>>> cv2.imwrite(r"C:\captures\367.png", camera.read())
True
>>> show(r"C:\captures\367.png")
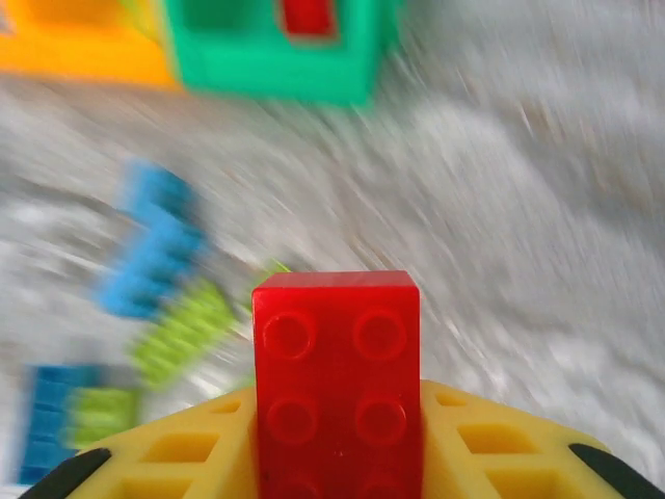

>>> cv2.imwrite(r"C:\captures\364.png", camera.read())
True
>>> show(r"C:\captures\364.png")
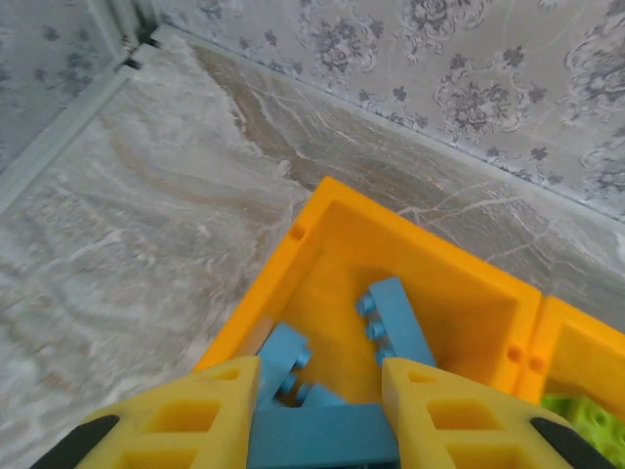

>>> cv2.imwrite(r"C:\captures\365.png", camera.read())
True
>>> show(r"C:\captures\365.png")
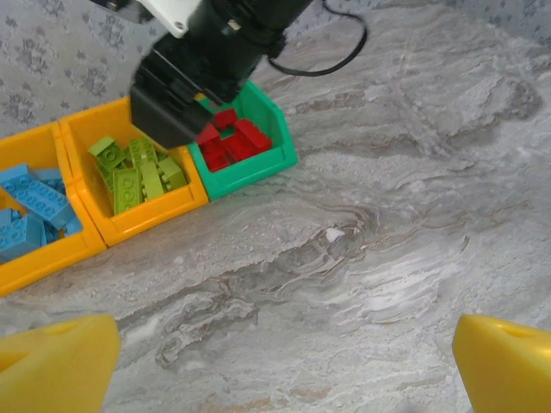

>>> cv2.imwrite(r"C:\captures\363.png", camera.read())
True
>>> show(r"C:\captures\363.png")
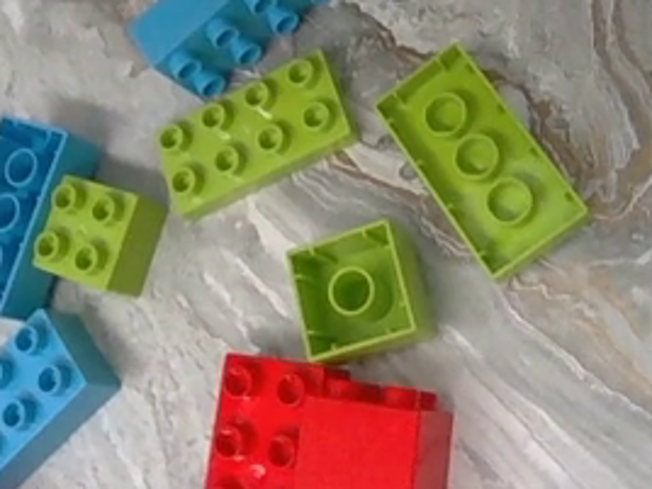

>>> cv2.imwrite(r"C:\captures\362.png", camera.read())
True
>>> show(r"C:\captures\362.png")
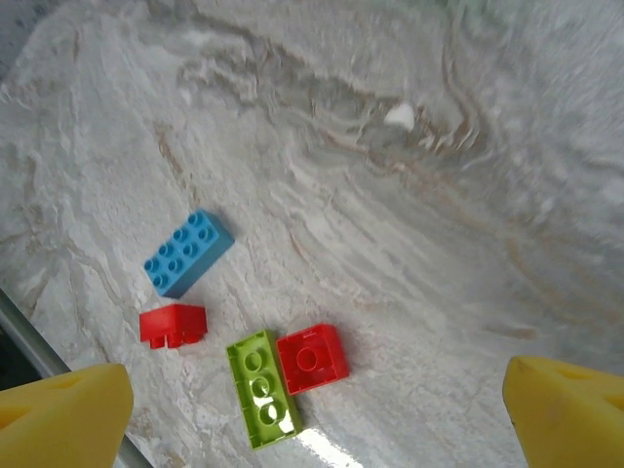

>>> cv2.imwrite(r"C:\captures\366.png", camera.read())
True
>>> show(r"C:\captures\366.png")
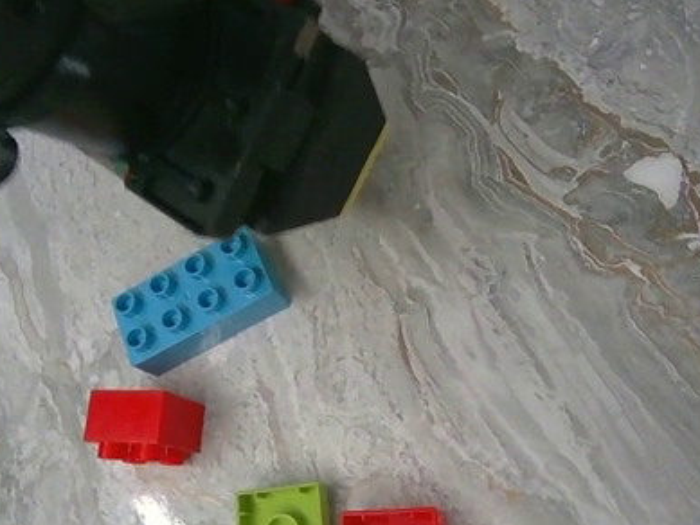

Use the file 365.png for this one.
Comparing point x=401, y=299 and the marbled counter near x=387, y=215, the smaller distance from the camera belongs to point x=401, y=299.
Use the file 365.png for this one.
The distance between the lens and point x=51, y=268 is 347 millimetres.
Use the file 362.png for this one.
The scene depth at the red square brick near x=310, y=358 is 218 millimetres.
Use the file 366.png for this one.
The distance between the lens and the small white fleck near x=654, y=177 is 260 millimetres.
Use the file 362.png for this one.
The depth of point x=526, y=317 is 196 millimetres.
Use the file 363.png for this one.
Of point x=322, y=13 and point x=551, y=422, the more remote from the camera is point x=322, y=13.
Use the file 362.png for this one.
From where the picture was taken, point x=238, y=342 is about 243 millimetres away.
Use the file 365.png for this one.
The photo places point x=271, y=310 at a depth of 343 millimetres.
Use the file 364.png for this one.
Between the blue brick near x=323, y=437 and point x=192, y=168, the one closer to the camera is the blue brick near x=323, y=437.
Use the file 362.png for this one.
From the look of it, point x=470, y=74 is 242 millimetres from the camera.
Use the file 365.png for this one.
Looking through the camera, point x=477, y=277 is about 356 millimetres away.
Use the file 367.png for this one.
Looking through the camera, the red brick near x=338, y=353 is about 76 millimetres away.
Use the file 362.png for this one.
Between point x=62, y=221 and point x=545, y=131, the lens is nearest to point x=545, y=131.
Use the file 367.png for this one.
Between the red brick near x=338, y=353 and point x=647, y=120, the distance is 217 millimetres.
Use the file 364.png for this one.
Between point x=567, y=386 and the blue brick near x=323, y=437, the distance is 214 millimetres.
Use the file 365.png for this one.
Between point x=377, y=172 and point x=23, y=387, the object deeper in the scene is point x=377, y=172.
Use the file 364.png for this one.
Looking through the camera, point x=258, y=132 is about 297 millimetres away.
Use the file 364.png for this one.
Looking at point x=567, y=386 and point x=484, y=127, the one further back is point x=484, y=127.
